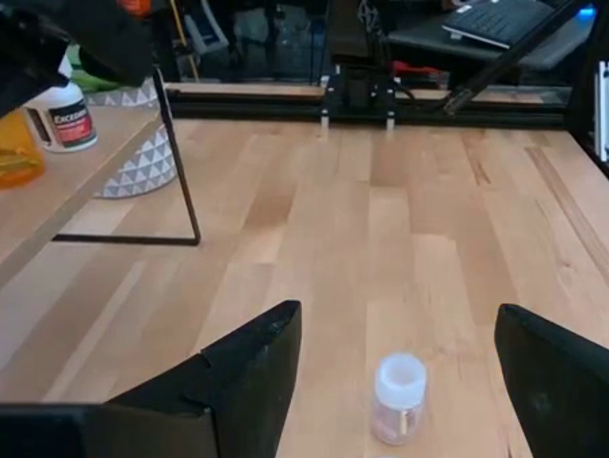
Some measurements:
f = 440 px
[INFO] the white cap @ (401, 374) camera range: 27.9 centimetres
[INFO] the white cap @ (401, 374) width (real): 3.1 centimetres
